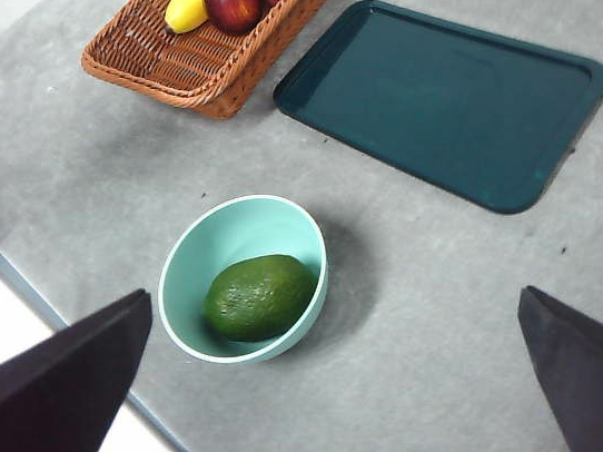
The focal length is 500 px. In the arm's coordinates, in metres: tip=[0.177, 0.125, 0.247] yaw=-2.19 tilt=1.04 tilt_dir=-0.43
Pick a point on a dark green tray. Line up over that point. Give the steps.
Dark green tray: at (443, 101)
Spot straight below the gripper: below the image
Gap right in the image ≈ 0.033 m
Gap up in the image ≈ 0.271 m
Image right, in the arm's axes = (cos(yaw), sin(yaw)) = (cos(-2.19), sin(-2.19)) = (-0.580, -0.814)
Image up, in the arm's axes = (-sin(yaw), cos(yaw)) = (0.814, -0.580)
Move = gap right * image right + gap up * image up = 0.033 * (-0.580, -0.814) + 0.271 * (0.814, -0.580) = (0.201, -0.184) m
Target = tip + move = (0.177, 0.125) + (0.201, -0.184) = (0.378, -0.059) m
Distance to move = sqrt(0.201^2 + (-0.184)^2) = 0.273 m
Lined up already (within 0.02 m)? 0.273 >= 0.02, so no
